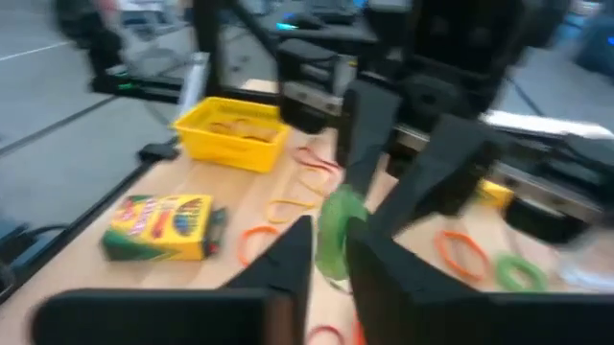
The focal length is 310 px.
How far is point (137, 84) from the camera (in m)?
0.649
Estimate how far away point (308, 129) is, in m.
0.215
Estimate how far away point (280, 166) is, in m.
0.462
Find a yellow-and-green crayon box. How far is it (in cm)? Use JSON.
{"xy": [163, 229], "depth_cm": 31.4}
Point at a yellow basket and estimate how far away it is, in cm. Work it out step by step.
Position in the image: (235, 151)
Edges: (177, 121), (283, 142)
Size in pixels = sqrt((283 - 177)**2 + (142 - 121)**2) = 108 px
True size ~ 15.8 cm
Distance from the camera = focal length * true size / size in pixels = 310 * 15.8 / 108 = 45.4 cm
